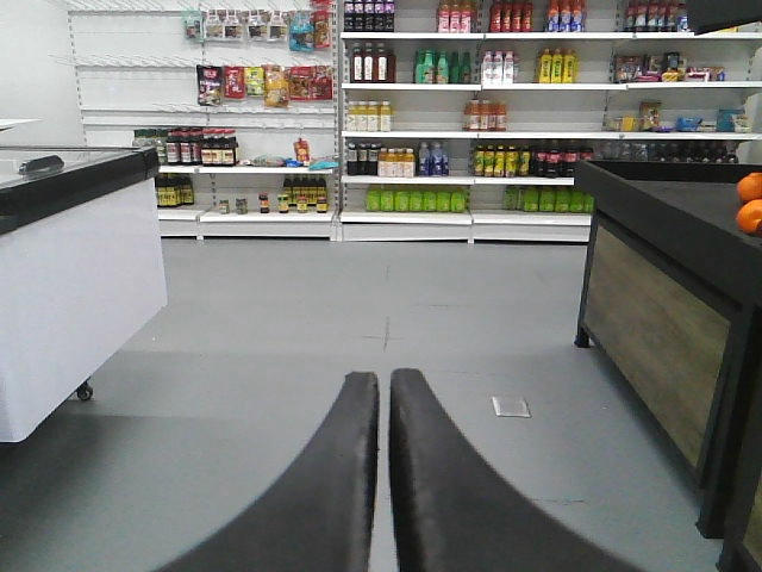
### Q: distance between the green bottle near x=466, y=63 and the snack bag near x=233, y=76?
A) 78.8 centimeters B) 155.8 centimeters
B

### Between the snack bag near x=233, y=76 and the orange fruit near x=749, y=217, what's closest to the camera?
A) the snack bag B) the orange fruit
B

